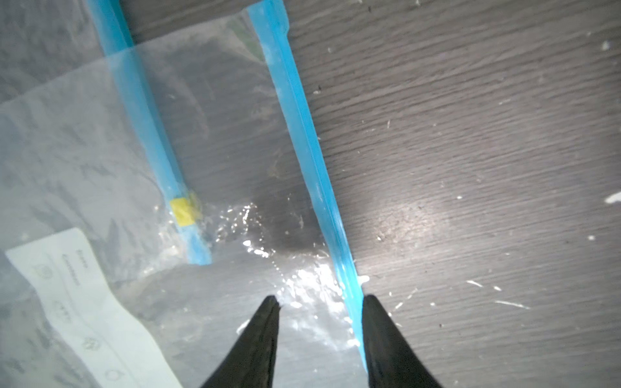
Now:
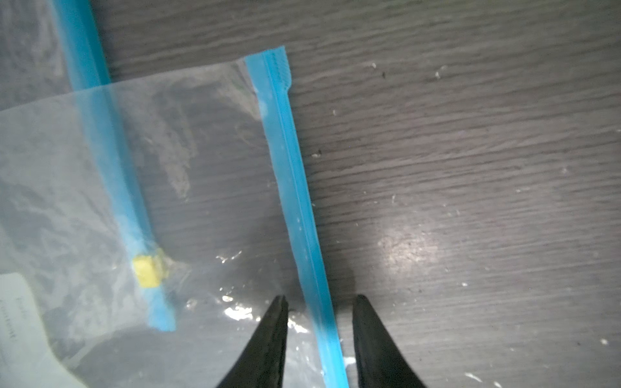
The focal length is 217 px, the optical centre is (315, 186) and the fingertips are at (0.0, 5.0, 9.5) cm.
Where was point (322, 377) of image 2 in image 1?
[340, 293]
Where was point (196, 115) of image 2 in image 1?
[211, 67]
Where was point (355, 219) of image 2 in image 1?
[356, 147]
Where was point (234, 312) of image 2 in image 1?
[259, 246]
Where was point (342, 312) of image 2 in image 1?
[352, 235]
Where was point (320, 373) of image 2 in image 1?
[338, 291]
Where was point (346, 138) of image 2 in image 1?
[342, 72]
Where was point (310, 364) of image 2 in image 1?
[329, 284]
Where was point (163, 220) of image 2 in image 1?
[191, 168]
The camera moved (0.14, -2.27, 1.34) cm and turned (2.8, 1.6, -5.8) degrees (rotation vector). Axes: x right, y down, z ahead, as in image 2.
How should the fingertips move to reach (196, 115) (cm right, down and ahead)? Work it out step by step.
In image 1: (211, 67)
Lens distortion: small, but non-square pixels can throw off triangulation
Depth: about 7.9 cm
Right of the camera = (x - centre x) * depth / focal length = (196 - 315) * 7.9 / 217 = -4.3 cm
Down from the camera = (y - centre y) * depth / focal length = (115 - 186) * 7.9 / 217 = -2.6 cm
Offset = (right, down, depth) - fingertips = (-4.3, -2.6, 7.9) - (0.0, 5.0, 9.5) = (-4.3, -7.6, -1.6) cm
If I closed now, would that point be between the fingertips? no
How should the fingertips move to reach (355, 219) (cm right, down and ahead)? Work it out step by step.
In image 1: (356, 147)
Lens distortion: small, but non-square pixels can throw off triangulation
Depth: about 8.8 cm
Right of the camera = (x - centre x) * depth / focal length = (355 - 315) * 8.8 / 217 = 1.6 cm
Down from the camera = (y - centre y) * depth / focal length = (219 - 186) * 8.8 / 217 = 1.3 cm
Offset = (right, down, depth) - fingertips = (1.6, 1.3, 8.8) - (0.0, 5.0, 9.5) = (1.6, -3.7, -0.7) cm
If I closed now, would that point be between the fingertips? no
